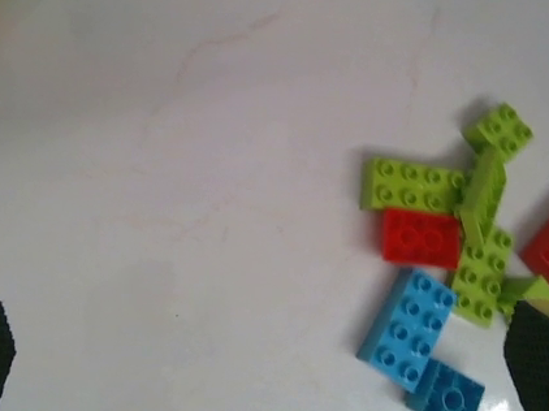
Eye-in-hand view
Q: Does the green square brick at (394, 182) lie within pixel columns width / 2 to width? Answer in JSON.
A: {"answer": "yes"}
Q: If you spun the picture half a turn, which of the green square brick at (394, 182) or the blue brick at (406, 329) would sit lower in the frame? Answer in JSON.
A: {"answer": "the green square brick"}
